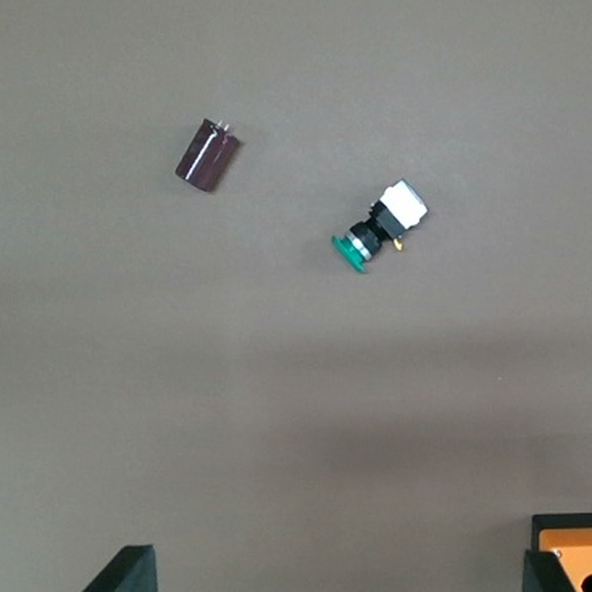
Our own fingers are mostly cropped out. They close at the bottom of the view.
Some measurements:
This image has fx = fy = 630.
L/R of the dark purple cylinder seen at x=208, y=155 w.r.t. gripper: left
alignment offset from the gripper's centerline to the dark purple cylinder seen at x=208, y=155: 12.8 cm to the left, 16.5 cm up
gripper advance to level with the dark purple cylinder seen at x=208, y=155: 35.8 cm
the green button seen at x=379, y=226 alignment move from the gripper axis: 0.9 cm to the right, 10.8 cm up
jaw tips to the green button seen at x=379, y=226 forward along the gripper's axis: 36.1 cm
